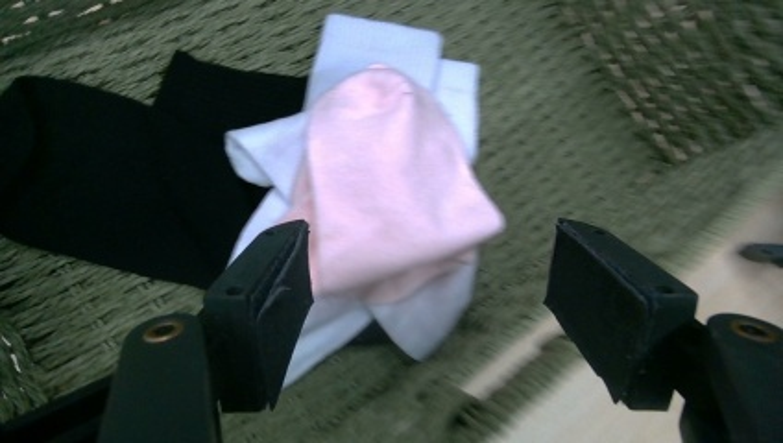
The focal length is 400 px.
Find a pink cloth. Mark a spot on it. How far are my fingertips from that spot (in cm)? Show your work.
Where the fingertips would meet: pixel (425, 248), depth ≈ 11.4 cm
Pink cloth: pixel (392, 202), depth ≈ 16.8 cm
Ahead = object depth - fingertip depth = 16.8 - 11.4 = 5.4 cm
Right of the fingertips ≈ -0.9 cm
Down from the fingertips ≈ -1.6 cm
Total distance = sqrt(ahead^2 + right^2 + down^2) = sqrt(5.4^2 + (-0.9)^2 + (-1.6)^2) = 5.7 cm
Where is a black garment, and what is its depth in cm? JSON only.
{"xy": [126, 198], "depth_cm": 19.2}
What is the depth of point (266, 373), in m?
0.07
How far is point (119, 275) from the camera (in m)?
0.20
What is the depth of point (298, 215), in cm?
18.6
